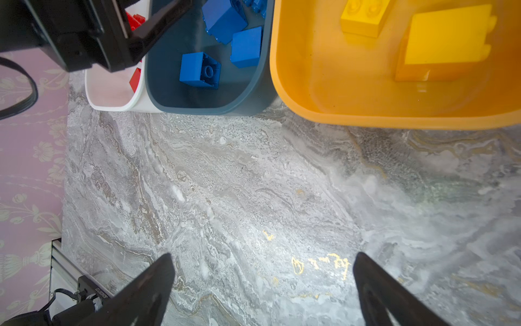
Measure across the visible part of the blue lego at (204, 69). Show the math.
Actual span: about 4.9 cm
Endpoints: (181, 66), (220, 72)
Span in pixels = sqrt((220 - 181)^2 + (72 - 66)^2) = 39 px
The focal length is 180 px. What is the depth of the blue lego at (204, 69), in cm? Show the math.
Depth = focal length * actual span / span in pixels = 180 * 4.9 / 39 = 22.6 cm
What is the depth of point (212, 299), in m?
0.25
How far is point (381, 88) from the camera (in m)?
0.16
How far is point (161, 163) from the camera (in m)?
0.30
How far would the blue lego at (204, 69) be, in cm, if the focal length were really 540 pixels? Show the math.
Depth = focal length * actual span / span in pixels = 540 * 4.9 / 39 = 67.8 cm
